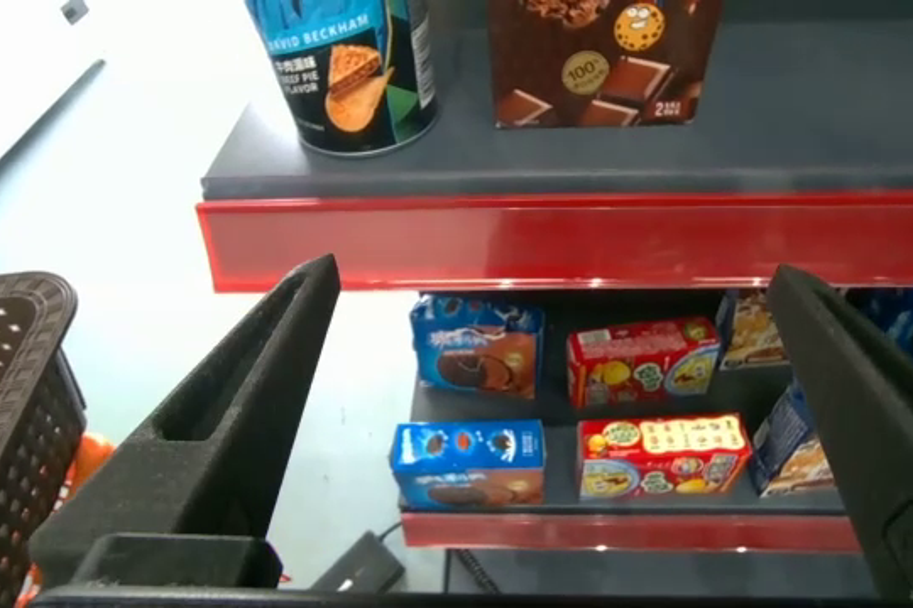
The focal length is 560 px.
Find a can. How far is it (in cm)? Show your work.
Location: (345, 44)
Edge pixels: (278, 77), (433, 77)
Apparent size = 433 - 278 = 155 px
Actual size ~ 6.3 cm
Depth = focal length * actual size / apparent size = 560 * 6.3 / 155 = 22.8 cm
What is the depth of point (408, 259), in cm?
23.9
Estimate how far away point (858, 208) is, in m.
0.22
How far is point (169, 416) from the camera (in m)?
0.08
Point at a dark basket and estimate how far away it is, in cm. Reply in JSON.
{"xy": [26, 404], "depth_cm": 24.1}
